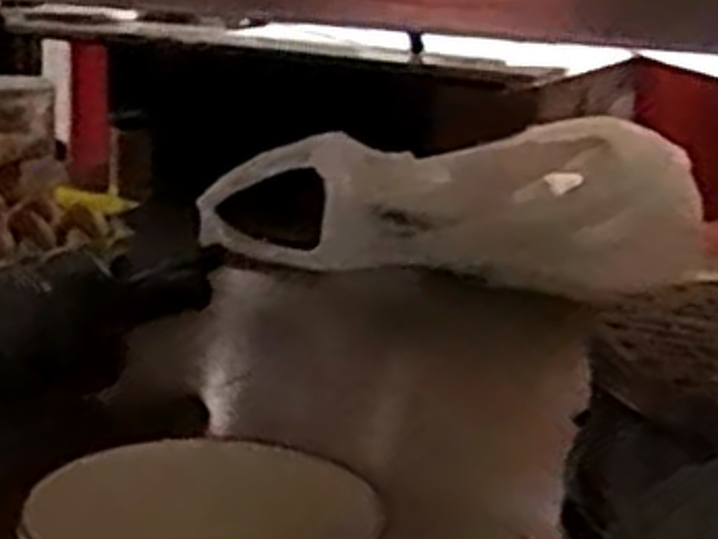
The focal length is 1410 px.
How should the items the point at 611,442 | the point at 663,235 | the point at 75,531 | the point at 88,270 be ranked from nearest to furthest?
the point at 75,531 < the point at 611,442 < the point at 88,270 < the point at 663,235

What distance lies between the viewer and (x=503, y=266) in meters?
1.13

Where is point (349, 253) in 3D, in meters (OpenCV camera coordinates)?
(-0.008, -0.013, 1.181)

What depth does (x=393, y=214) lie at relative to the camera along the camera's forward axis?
1.17 m

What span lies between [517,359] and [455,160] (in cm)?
20.6

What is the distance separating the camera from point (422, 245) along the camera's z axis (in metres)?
1.16

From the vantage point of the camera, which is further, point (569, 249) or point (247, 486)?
point (569, 249)

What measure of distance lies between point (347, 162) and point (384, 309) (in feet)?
0.54

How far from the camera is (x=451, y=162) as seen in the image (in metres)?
1.23

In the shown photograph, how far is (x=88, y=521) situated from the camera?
20.36 inches

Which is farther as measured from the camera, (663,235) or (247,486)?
(663,235)

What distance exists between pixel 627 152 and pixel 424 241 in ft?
0.58

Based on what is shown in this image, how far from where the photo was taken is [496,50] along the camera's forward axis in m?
1.49

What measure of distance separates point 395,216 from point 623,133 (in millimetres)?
197

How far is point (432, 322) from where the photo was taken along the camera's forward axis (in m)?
1.15

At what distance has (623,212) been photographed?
110.2 centimetres

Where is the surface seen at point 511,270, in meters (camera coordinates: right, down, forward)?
(0.122, 0.001, 1.131)

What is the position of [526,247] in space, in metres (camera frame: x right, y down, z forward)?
(0.133, -0.018, 1.130)

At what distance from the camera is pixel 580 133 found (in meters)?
1.15

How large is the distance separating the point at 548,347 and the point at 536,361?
15mm

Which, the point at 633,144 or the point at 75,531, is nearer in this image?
the point at 75,531

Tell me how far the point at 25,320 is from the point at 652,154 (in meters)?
0.53

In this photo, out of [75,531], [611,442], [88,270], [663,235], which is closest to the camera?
[75,531]
